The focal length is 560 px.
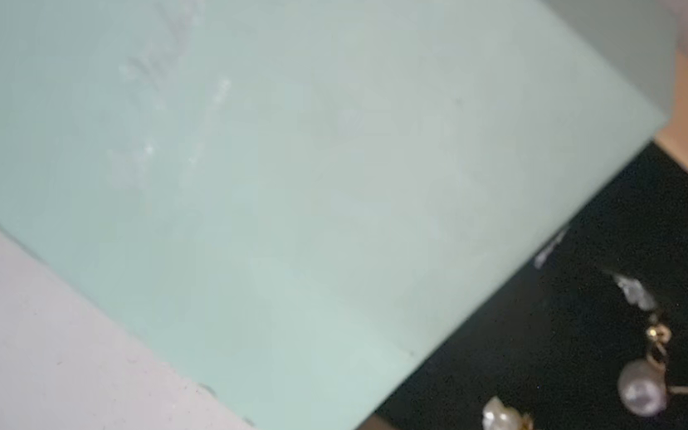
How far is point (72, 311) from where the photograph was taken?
7.65 inches

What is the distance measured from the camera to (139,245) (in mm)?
93

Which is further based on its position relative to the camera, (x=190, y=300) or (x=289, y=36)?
(x=190, y=300)

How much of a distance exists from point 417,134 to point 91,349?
170mm

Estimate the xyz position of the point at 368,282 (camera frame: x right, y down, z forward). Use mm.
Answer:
(4, 8, 77)

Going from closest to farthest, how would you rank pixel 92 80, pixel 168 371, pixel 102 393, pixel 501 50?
1. pixel 501 50
2. pixel 92 80
3. pixel 168 371
4. pixel 102 393

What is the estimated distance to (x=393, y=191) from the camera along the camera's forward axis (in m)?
0.068

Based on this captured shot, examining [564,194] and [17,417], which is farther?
[17,417]

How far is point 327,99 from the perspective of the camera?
2.56 inches

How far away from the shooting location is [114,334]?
0.191 m

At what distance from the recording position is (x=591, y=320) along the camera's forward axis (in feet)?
0.329

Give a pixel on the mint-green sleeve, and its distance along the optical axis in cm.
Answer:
[208, 46], 6.9 cm

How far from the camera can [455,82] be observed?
58 mm

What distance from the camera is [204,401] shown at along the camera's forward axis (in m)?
0.189

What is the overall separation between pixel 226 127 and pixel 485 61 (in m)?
0.034

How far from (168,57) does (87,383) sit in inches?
6.74

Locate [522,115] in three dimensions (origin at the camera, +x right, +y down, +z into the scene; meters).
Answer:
(0.020, -0.010, 0.057)
